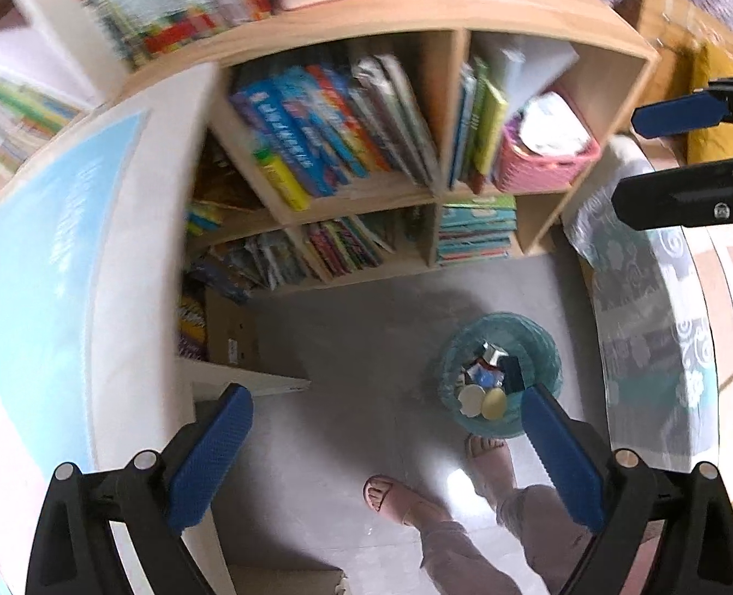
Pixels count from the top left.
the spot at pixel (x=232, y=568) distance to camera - 0.712 meters
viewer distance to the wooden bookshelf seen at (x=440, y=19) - 0.244 meters
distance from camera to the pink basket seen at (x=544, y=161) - 0.462 meters
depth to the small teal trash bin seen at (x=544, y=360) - 0.625 meters
